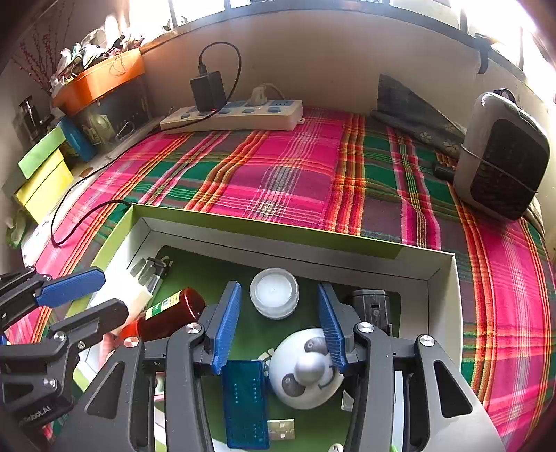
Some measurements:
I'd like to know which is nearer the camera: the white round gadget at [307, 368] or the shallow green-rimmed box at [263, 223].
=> the white round gadget
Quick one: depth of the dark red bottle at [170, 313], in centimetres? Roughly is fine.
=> 9 centimetres
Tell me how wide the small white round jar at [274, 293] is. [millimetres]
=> 28 millimetres
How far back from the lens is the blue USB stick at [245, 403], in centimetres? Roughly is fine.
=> 8 centimetres
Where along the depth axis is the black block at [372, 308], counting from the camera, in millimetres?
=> 99 millimetres
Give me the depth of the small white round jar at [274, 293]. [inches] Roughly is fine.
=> 4 inches
